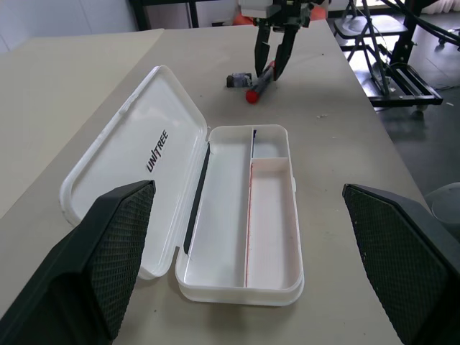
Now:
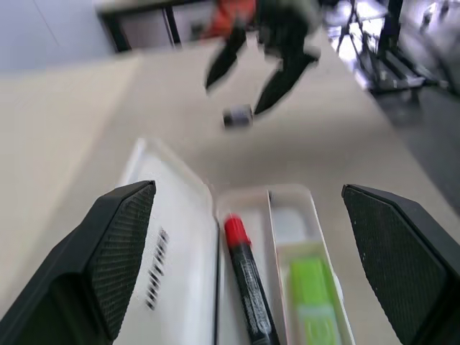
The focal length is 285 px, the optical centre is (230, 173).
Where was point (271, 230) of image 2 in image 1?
[250, 151]
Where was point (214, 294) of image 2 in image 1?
[197, 187]
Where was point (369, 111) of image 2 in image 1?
[352, 87]
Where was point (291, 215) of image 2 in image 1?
[269, 147]
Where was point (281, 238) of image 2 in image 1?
[257, 157]
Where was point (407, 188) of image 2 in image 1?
[368, 139]
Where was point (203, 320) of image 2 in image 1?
[185, 198]
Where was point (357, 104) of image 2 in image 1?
[344, 81]
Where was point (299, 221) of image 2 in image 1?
[274, 151]
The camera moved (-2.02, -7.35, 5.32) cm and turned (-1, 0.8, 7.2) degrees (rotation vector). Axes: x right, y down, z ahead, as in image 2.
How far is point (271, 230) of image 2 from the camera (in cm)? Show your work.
Match in image 1: (250, 151)
Lens distortion: small
With the camera's turn undone = (250, 151) rotated by (1, -0.8, -7.2) degrees = (243, 144)
Shift in y = 144 − 230 = -86 px
Pixels from centre = 144 − 173 = -29 px
Depth = (focal length × move down − pixels from centre × move ahead) / shift = (285 × (-7.35) − (-29) × 5.32) / (-86) = (-2094.75 − (-154.28)) / (-86) = -1940.47 / (-86) = 22.6 cm
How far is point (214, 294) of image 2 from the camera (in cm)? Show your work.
Match in image 1: (197, 187)
Lens distortion: small
With the camera's turn undone = (197, 187) rotated by (1, -0.8, -7.2) degrees = (195, 186)
Shift in y = 186 − 294 = -108 px
Pixels from centre = 186 − 173 = 13 px
Depth = (focal length × move down − pixels from centre × move ahead) / shift = (285 × (-7.35) − 13 × 5.32) / (-108) = (-2094.75 − 69.16) / (-108) = -2163.91 / (-108) = 20.0 cm
